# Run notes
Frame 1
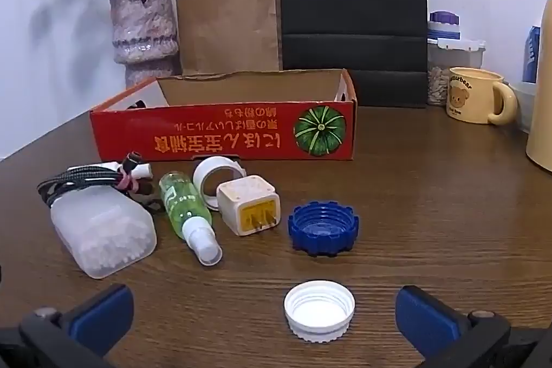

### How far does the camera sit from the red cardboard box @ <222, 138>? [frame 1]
Looks like 47 centimeters.

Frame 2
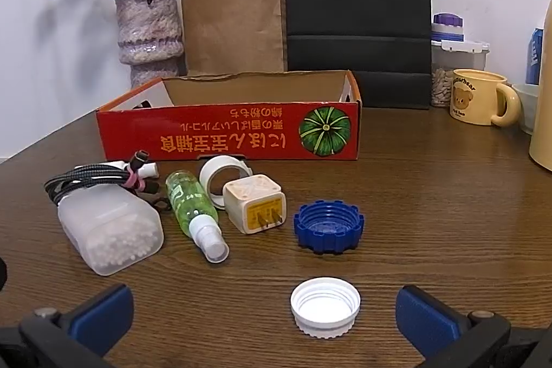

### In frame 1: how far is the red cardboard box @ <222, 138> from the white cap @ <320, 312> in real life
approx 29 centimeters

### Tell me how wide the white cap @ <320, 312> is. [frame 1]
About 4 centimeters across.

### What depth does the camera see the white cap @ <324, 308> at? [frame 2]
Estimated at 23 centimeters.

